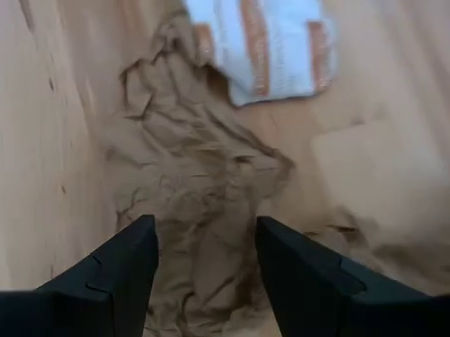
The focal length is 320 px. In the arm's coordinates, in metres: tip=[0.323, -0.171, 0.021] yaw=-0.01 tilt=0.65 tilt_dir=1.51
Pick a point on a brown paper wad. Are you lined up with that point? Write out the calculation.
Brown paper wad: at (201, 242)
Spot straight below the gripper: (204, 239)
Gap right in the image ≈ -0.001 m
Gap up in the image ≈ -0.001 m
Image right, in the arm's axes = (cos(yaw), sin(yaw)) = (cos(-0.01), sin(-0.01)) = (1.000, -0.010)
Image up, in the arm's axes = (-sin(yaw), cos(yaw)) = (0.010, 1.000)
Move = gap right × image right + gap up × image up = -0.001 × (1.000, -0.010) + (-0.001) × (0.010, 1.000) = (-0.001, -0.001) m
New position = tip + move = (0.323, -0.171) + (-0.001, -0.001) = (0.322, -0.172) m
Length of the move = √((-0.001)² + (-0.001)²) = 0.001 m
Lined up (within 0.02 m)? 0.001 < 0.02, so yes
